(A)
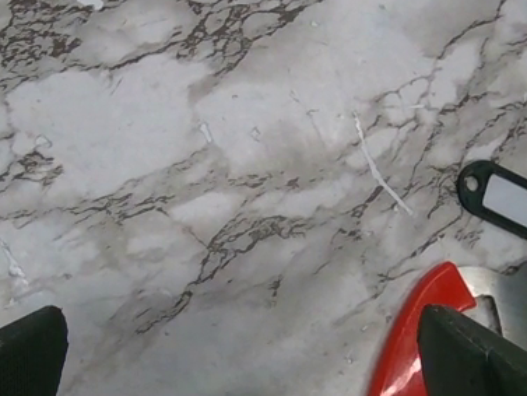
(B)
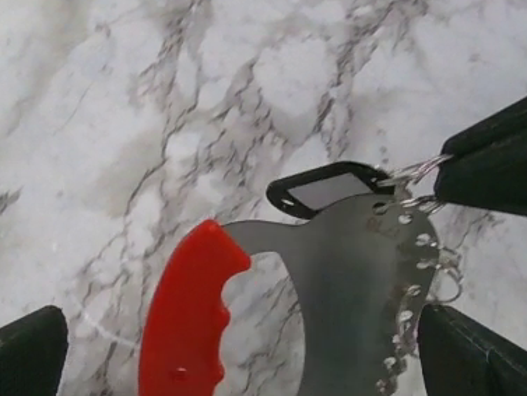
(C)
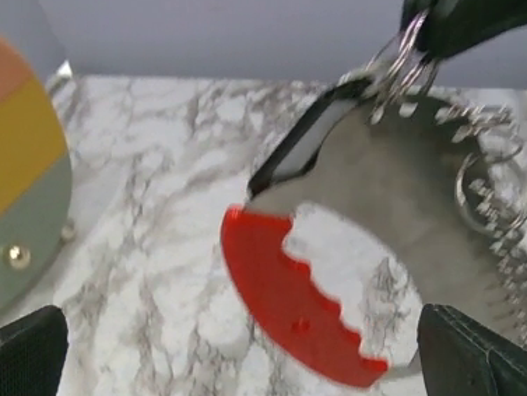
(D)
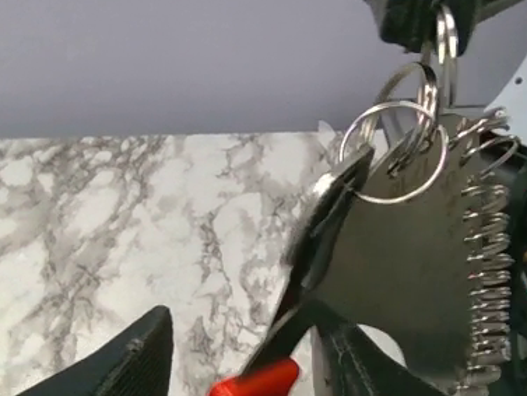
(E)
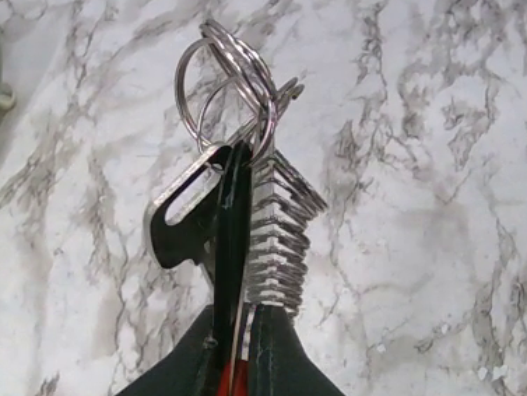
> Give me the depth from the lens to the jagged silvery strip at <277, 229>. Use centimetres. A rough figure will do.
15
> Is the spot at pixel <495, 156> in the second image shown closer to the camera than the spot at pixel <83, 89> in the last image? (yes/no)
yes
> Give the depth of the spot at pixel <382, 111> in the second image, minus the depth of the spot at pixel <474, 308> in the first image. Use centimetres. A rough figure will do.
15
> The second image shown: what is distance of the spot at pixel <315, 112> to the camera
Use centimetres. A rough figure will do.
35
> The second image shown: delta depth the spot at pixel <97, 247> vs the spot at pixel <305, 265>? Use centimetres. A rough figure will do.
7
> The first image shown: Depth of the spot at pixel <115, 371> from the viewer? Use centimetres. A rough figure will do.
19
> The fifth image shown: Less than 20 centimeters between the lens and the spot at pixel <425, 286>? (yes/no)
no
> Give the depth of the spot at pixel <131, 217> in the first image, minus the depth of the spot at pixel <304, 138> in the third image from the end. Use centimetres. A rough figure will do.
4
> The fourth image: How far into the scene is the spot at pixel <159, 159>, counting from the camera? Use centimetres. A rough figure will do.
71
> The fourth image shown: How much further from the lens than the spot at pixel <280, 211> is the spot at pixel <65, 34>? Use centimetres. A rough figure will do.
10
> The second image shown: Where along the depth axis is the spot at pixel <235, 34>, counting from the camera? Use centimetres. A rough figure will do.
35
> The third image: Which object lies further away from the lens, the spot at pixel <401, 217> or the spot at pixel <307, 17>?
spot at pixel <307, 17>
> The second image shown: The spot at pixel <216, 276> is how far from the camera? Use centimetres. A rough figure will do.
19
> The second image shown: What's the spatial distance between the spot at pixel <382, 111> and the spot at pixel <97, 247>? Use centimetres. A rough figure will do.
20
